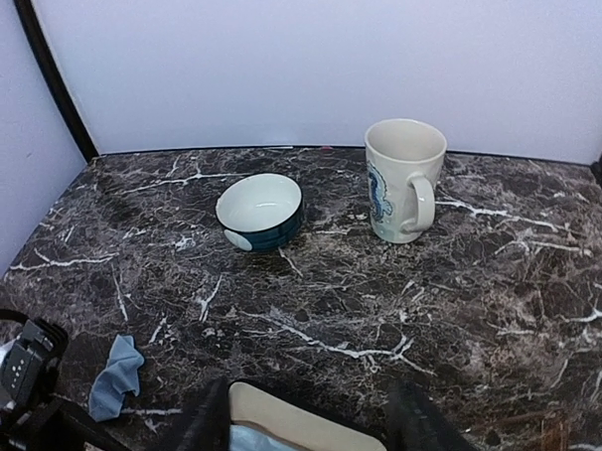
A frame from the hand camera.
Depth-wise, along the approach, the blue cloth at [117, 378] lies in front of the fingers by 0.15 meters.
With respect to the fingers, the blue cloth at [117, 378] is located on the left.
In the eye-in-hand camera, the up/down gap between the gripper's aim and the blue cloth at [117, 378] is 0.21 meters down.
